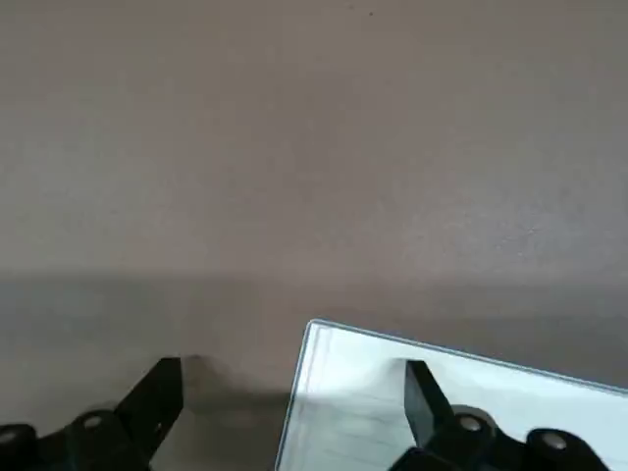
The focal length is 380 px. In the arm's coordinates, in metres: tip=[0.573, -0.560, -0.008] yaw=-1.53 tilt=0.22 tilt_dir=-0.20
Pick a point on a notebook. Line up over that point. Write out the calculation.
Notebook: pixel (345, 424)
Spot straight below the gripper: (295, 364)
Gap right in the picture ≈ 0.019 m
Gap up in the picture ≈ -0.020 m
Picture right, in the arm's axes = (cos(yaw), sin(yaw)) = (cos(-1.53), sin(-1.53)) = (0.041, -0.999)
Picture up, in the arm's axes = (-sin(yaw), cos(yaw)) = (0.999, 0.041)
Move = gap right * picture right + gap up * picture up = 0.019 * (0.041, -0.999) + (-0.020) * (0.999, 0.041) = (-0.019, -0.020) m
Target = tip + move = (0.573, -0.560) + (-0.019, -0.020) = (0.554, -0.580) m
Distance to move = sqrt((-0.019)^2 + (-0.020)^2) = 0.028 m
Already lined up (within 0.02 m)? 0.028 >= 0.02, so no
